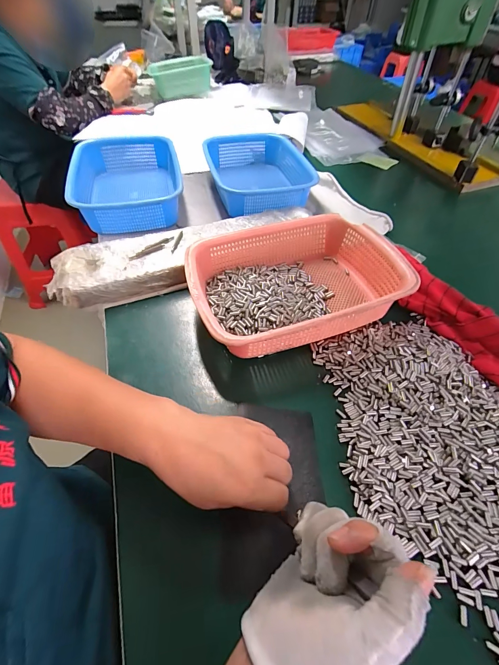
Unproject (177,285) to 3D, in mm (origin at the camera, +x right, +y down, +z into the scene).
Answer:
(-117, -77, 506)

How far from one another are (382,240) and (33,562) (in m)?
0.51

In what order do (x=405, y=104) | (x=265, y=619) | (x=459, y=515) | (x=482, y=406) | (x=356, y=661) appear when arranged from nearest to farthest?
(x=356, y=661) < (x=265, y=619) < (x=459, y=515) < (x=482, y=406) < (x=405, y=104)

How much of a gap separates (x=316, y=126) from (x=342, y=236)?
70.4 cm

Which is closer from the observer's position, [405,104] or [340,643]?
[340,643]

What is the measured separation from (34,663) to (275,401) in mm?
284

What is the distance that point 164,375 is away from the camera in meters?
0.41

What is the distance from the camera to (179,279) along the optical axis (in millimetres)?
503

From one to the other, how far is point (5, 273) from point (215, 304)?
5.057ft

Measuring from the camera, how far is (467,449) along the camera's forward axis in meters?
0.34

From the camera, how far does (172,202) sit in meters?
0.58

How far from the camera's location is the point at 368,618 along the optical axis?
0.17 meters

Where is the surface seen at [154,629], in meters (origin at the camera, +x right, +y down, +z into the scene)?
(-0.080, 0.249, 0.262)

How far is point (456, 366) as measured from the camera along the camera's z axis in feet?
1.32

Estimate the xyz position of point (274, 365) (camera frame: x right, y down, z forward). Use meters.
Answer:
(0.034, 0.045, 0.425)

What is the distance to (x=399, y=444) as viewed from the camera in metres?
0.35

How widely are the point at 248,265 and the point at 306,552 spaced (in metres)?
0.41

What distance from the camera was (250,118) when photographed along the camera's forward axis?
1086 millimetres

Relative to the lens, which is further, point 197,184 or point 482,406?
point 197,184

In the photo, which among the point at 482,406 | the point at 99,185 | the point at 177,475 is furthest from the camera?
the point at 99,185

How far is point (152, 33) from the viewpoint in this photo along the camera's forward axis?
4.527 feet

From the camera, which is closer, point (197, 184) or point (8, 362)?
point (8, 362)

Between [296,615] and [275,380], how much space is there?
252 mm
